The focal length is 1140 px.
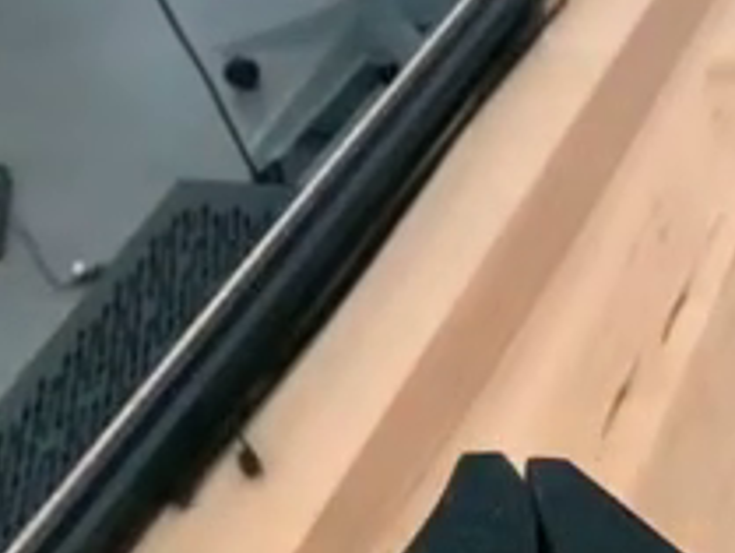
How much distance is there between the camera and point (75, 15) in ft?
8.655

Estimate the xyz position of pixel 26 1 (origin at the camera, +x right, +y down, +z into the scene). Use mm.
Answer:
(-794, -642, 2749)

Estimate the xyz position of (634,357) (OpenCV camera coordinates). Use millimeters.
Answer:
(87, 26, 365)

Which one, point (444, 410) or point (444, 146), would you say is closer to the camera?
point (444, 410)

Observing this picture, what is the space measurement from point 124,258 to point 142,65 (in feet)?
5.069

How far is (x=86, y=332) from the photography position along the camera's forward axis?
0.879 m

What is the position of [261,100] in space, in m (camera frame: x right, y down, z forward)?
(-0.187, -0.318, 2.104)

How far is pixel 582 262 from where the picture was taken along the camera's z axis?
1.328 ft

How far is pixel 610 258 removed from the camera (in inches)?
15.85

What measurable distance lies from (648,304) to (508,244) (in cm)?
6.4

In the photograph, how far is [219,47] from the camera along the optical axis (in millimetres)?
2249

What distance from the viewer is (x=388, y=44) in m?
1.944

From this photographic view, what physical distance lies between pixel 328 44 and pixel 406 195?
161.0cm

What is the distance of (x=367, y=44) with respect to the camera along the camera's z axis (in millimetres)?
1967

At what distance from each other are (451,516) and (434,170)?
15.19 inches

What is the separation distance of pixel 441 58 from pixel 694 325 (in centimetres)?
19.3

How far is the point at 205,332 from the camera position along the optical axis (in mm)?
400

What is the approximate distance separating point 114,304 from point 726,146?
575mm

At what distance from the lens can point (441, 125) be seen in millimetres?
487
